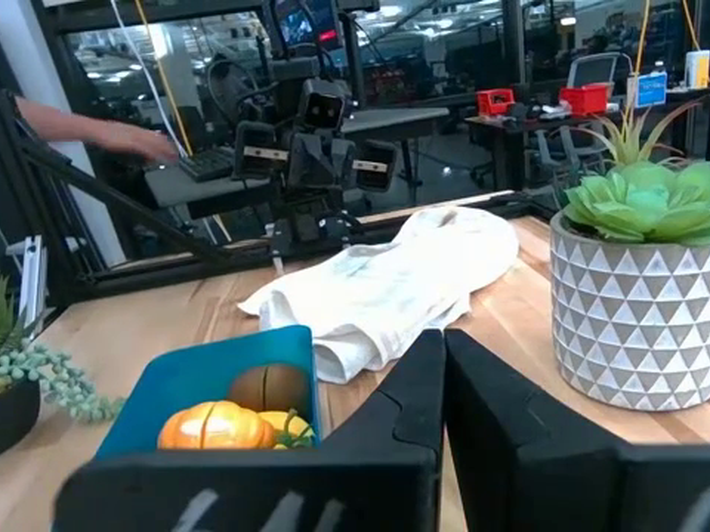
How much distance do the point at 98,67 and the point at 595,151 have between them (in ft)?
10.829

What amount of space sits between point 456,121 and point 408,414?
3737 millimetres

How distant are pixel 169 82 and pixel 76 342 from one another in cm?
306.2

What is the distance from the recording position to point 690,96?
7.317ft

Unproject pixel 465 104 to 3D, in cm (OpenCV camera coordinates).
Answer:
(82.0, -119.7, 348.5)

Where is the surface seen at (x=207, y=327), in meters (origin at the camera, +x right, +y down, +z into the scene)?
(-0.172, 0.073, 0.586)

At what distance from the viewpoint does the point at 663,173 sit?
297 millimetres

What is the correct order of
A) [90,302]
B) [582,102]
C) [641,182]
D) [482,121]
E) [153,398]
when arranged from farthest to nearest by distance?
1. [482,121]
2. [582,102]
3. [90,302]
4. [153,398]
5. [641,182]

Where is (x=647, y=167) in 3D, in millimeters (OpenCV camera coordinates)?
(198, -67, 307)

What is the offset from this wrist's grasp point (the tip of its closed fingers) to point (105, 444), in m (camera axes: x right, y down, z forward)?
(-0.165, 0.085, 0.185)

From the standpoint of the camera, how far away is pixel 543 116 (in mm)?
2309

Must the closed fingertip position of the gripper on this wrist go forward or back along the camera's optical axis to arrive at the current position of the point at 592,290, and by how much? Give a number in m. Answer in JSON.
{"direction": "forward", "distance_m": 0.202}

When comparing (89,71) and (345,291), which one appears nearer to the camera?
(345,291)

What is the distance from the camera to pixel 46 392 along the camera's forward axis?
1.439 ft

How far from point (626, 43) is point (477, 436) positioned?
4.174 meters

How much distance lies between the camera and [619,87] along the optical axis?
2720 millimetres

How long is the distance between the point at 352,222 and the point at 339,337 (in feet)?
1.238

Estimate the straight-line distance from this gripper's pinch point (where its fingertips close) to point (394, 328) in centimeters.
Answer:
33.6

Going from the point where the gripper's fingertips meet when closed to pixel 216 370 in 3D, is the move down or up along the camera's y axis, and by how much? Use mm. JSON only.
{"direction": "down", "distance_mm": 65}

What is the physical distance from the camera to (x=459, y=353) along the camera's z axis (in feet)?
0.294

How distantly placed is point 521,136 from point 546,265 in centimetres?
221.3

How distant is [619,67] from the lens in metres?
2.835

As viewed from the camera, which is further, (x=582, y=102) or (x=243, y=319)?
(x=582, y=102)

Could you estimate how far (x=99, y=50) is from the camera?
3.185 metres

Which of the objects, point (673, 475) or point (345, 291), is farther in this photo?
point (345, 291)

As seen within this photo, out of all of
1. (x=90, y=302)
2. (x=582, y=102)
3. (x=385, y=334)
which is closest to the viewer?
(x=385, y=334)

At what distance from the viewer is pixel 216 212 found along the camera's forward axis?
1.128 metres
